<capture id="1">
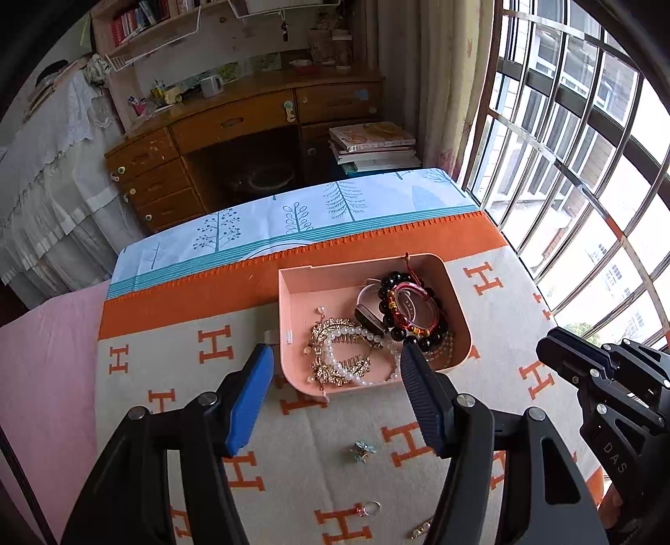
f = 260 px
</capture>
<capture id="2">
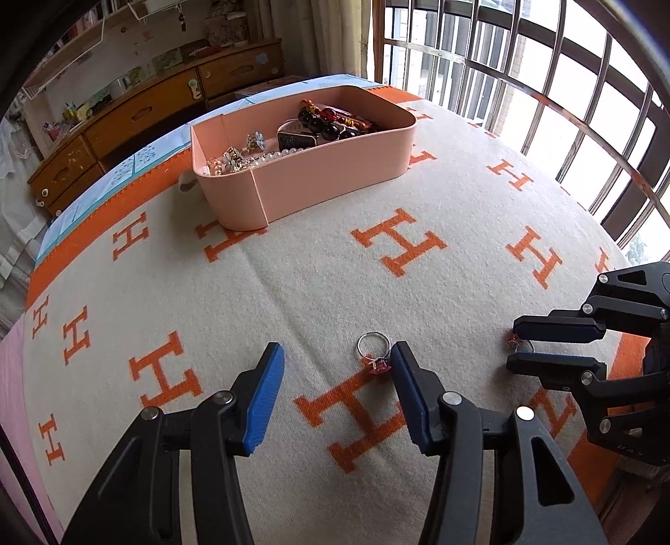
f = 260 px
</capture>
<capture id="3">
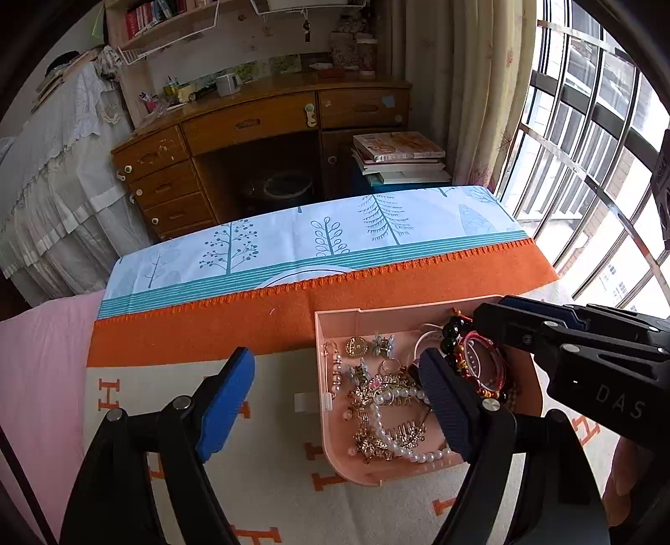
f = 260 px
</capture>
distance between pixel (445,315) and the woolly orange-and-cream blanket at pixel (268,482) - 211 millimeters.
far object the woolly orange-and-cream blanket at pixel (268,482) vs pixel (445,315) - Pixel (445,315).
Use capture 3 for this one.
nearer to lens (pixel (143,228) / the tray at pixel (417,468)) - The tray at pixel (417,468).
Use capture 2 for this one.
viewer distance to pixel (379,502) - 88 millimeters.
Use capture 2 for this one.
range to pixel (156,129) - 687 millimeters.
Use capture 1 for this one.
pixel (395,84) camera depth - 731 millimeters.
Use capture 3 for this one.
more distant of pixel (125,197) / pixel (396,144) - Pixel (125,197).
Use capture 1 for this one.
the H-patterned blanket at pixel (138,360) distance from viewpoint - 263 millimeters.
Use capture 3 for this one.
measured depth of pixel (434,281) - 268 millimeters.
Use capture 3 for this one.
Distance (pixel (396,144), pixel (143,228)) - 1212 millimeters.
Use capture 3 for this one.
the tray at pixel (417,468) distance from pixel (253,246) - 299 millimeters.
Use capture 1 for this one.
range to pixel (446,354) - 246 millimeters.
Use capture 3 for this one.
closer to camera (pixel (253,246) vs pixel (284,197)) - Pixel (253,246).
